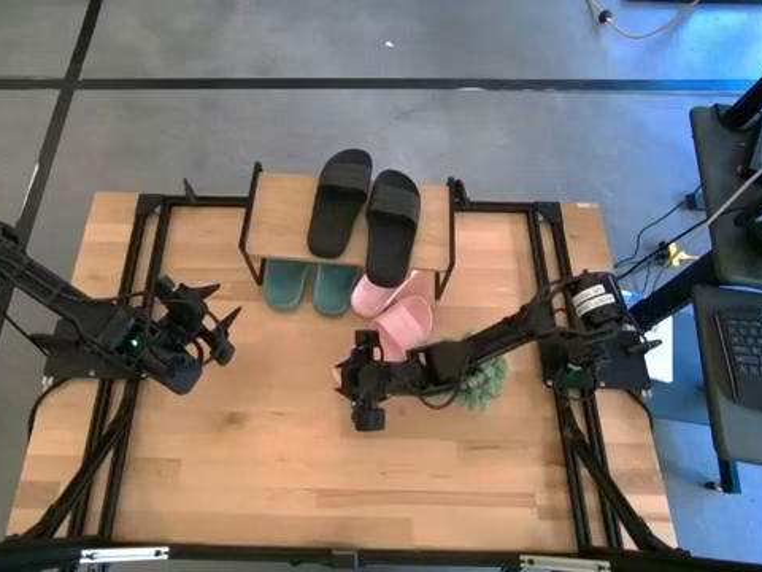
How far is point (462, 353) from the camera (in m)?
0.792
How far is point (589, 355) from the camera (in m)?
0.892
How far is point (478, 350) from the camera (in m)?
0.770
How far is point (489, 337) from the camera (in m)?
0.755
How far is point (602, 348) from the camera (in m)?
0.883
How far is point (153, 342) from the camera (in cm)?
76.4
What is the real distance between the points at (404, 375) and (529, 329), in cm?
20.7
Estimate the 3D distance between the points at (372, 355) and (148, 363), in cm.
39.7
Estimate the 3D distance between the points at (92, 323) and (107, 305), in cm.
3.2
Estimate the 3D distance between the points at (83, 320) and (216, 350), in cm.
20.8
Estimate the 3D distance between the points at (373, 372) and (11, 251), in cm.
56.4
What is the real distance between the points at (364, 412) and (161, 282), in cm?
42.4
